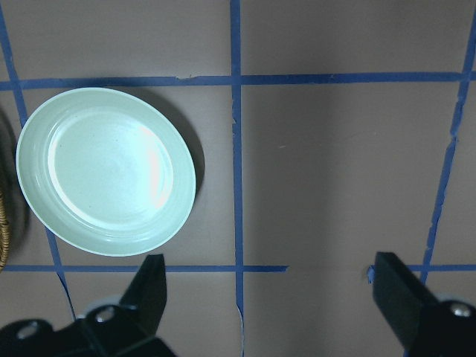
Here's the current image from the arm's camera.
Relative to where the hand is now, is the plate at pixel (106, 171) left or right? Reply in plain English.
Relative to the gripper, the plate is on the left.

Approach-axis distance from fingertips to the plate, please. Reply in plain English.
Along where the gripper points, the separation between its tips and the plate is 24.0 centimeters.

